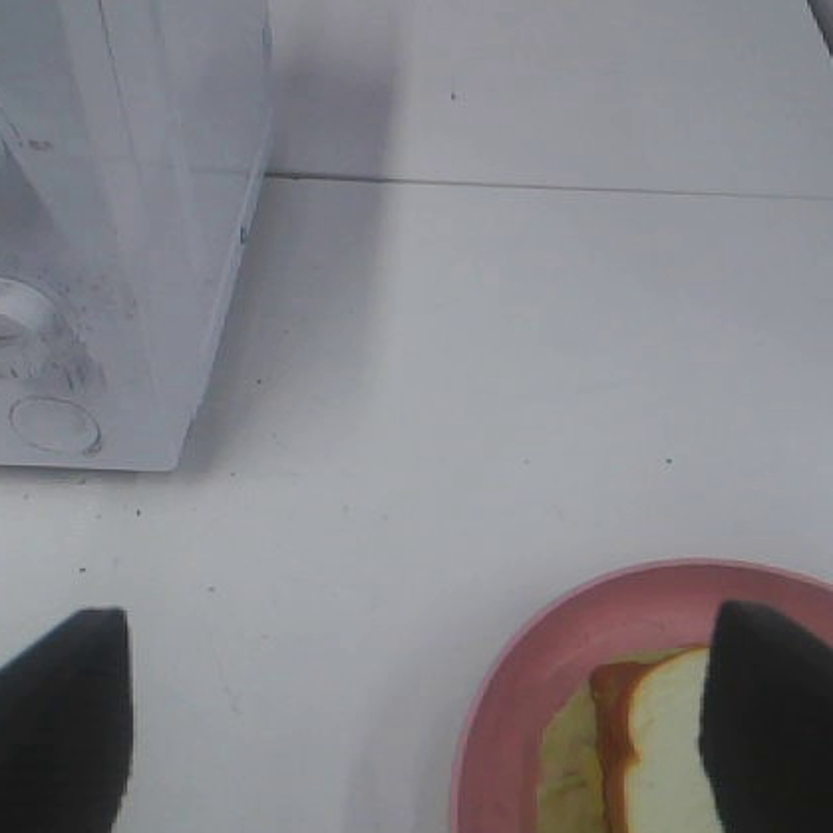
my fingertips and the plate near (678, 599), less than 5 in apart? no
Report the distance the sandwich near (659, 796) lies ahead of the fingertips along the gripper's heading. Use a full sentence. Only counting the approach direction, the sandwich near (659, 796) is forward of the fingertip plane by 14.5 cm.
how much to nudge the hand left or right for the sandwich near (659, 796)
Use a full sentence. Laterally, the sandwich near (659, 796) lies away from the gripper tips by 7.8 cm right.
